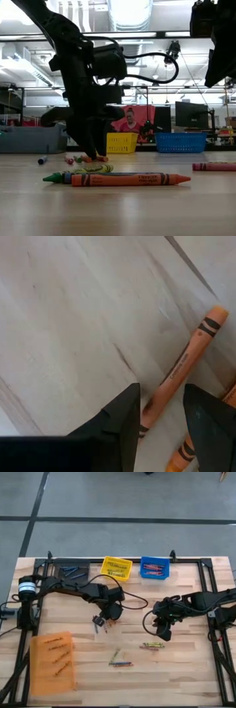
(1) For alignment with the orange crayon near (181, 373), how should the TCP move sideways and vertically in the tool frame? In centimeters, please. Positive means right and up.
Solution: 0.8, 1.3
